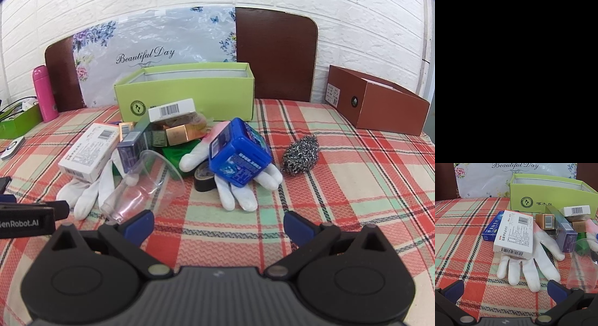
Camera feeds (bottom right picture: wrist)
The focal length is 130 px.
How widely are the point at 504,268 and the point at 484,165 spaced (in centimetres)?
41.7

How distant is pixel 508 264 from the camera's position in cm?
22.7

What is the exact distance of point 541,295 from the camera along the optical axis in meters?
0.19

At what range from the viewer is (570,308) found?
0.07 meters

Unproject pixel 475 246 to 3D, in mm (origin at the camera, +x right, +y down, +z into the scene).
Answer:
(-87, 4, 272)

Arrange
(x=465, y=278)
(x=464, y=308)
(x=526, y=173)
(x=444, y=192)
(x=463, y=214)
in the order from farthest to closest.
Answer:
(x=444, y=192)
(x=526, y=173)
(x=463, y=214)
(x=465, y=278)
(x=464, y=308)

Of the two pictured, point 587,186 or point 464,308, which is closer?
point 464,308

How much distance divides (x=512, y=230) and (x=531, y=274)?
0.290 feet

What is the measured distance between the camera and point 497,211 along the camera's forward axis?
387mm

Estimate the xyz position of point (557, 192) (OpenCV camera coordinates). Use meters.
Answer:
(0.115, -0.144, 0.333)

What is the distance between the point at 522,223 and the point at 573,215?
0.365ft

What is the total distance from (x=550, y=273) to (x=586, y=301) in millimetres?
128

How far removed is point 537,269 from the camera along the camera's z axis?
8.87 inches

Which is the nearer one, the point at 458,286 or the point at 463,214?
the point at 458,286

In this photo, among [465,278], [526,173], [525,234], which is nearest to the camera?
[465,278]

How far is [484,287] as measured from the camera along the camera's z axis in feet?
0.64

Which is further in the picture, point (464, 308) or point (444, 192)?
point (444, 192)

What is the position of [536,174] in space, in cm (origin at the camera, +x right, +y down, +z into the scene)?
(8.2, -26.6, 44.6)

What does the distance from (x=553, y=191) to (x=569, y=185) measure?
0.18 m

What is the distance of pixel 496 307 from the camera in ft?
0.55

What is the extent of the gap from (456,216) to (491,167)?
0.771 ft

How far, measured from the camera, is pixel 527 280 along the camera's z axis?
0.644 ft

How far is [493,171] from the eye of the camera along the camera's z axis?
0.45 m
